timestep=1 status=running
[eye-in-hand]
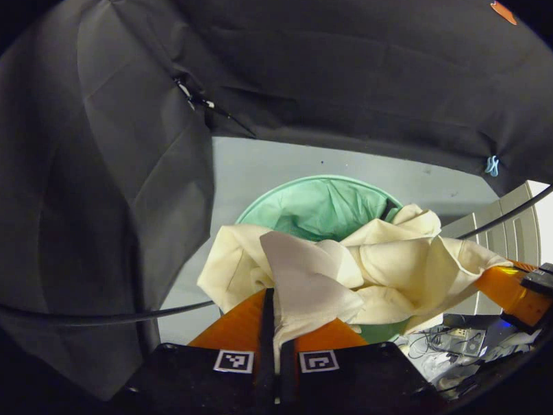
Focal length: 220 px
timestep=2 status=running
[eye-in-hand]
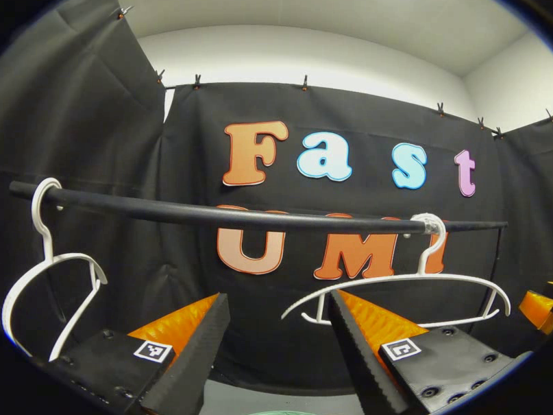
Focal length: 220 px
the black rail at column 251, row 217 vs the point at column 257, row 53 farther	The point at column 257, row 53.
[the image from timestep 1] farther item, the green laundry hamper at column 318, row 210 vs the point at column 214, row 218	The point at column 214, row 218.
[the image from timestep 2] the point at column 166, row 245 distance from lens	91.7 cm.
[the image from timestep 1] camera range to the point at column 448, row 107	57.4 cm.
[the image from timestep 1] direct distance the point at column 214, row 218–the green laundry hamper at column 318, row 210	58.4 cm.
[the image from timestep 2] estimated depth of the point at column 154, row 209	15.0 cm.
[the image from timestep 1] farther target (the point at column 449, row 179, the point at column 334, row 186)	The point at column 449, row 179.
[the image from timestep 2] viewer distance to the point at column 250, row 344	89.3 cm.
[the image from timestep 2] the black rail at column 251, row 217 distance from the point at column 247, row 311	90.8 cm.
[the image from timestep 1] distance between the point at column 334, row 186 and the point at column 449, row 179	97.9 cm.
